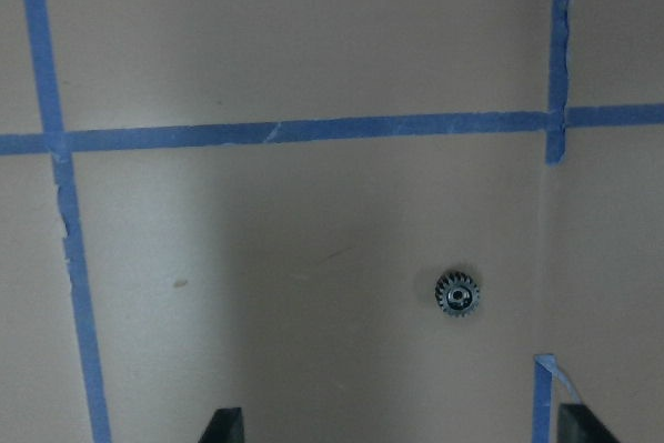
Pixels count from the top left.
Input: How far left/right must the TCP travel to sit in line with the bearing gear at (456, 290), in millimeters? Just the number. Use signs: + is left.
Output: -38
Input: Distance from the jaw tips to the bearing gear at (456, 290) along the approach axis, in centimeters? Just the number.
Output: 10.6
